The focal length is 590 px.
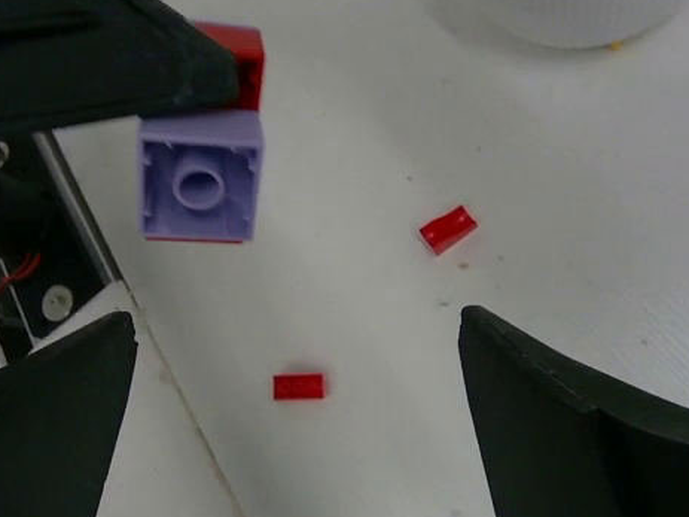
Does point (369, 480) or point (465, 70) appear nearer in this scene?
point (369, 480)

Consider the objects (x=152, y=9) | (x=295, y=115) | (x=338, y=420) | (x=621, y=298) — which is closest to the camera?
(x=152, y=9)

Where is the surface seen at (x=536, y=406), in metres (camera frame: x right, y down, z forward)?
(0.032, 0.024, 0.099)

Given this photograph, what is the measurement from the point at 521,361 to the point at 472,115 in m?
0.314

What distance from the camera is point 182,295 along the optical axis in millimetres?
429

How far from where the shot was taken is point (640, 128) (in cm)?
35.9

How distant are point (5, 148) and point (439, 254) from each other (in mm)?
406

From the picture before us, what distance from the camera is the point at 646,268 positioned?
0.339 m

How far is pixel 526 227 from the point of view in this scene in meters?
0.365

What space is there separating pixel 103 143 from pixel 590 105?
14.91 inches

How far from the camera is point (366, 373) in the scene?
373mm

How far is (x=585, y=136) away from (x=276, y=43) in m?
0.242

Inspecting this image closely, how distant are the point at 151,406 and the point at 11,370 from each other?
33.4 centimetres

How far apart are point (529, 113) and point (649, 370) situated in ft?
0.559

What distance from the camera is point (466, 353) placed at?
144 millimetres

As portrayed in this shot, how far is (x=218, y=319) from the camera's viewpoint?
0.415 meters

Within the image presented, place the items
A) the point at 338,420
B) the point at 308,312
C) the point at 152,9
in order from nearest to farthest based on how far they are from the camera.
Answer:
the point at 152,9, the point at 338,420, the point at 308,312

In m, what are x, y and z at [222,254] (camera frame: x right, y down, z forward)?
(-0.090, -0.003, 0.427)

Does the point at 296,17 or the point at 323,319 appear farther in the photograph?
the point at 296,17

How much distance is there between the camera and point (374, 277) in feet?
1.271

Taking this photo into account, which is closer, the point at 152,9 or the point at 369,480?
the point at 152,9

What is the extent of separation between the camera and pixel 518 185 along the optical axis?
37.3cm

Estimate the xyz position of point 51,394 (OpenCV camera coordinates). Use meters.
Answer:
(-0.051, 0.024, 0.100)
